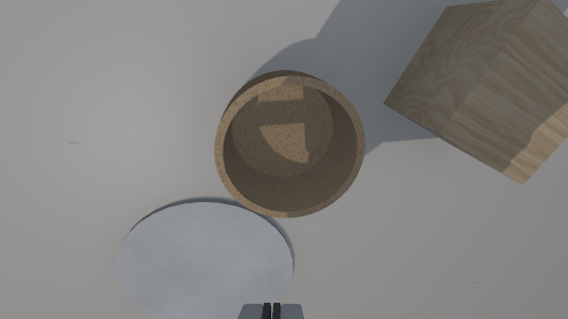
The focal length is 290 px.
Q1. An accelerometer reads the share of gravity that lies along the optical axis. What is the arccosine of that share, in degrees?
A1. 24

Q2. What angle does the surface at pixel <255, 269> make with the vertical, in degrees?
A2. 90

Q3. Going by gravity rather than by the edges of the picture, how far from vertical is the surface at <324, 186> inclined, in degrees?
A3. 1

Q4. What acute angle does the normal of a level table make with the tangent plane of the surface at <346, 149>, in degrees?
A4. 2

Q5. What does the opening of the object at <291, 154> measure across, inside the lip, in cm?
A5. 5

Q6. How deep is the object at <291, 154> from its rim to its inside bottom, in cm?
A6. 3

